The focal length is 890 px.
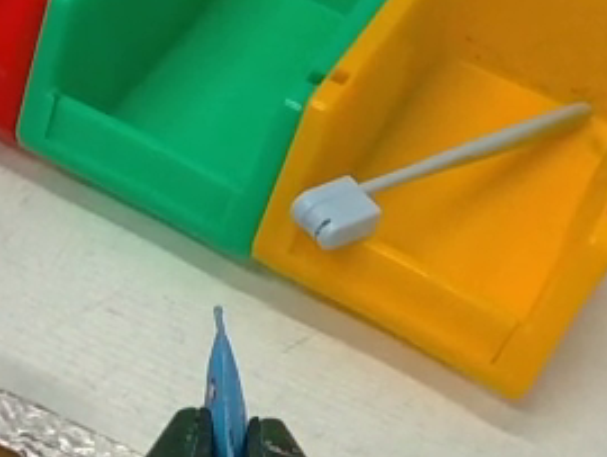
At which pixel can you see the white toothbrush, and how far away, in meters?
[338,212], 0.330 meters

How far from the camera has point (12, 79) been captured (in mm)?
385

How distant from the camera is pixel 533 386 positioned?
365 millimetres

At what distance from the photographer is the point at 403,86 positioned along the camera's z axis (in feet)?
1.370

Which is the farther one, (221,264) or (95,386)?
(221,264)

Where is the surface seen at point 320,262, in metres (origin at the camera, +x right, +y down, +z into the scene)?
(0.006, 0.014, 0.347)

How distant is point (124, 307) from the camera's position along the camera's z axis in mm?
376

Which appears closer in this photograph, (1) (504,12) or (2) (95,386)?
(2) (95,386)

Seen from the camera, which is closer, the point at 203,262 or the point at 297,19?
the point at 203,262

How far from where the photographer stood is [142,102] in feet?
1.442

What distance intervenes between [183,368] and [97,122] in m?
0.109

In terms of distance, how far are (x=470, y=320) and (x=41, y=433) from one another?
0.566 feet

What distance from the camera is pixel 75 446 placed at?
0.337 meters

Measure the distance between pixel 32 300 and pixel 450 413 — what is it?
0.601 feet

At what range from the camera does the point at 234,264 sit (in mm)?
392

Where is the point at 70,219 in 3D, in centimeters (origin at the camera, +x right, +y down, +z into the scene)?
(-10.6, -0.4, 40.2)

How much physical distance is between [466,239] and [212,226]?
11.5cm

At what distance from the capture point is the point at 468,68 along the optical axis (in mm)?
456
